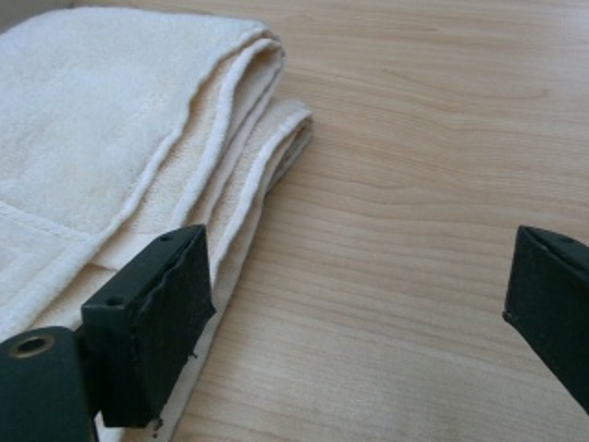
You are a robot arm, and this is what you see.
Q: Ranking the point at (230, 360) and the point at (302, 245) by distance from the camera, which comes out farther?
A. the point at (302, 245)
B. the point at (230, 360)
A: A. the point at (302, 245)
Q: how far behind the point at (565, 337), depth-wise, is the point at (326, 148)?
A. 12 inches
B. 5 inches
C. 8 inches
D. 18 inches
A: B. 5 inches
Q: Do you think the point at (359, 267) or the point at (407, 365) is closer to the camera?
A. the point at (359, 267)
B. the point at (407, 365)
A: B. the point at (407, 365)
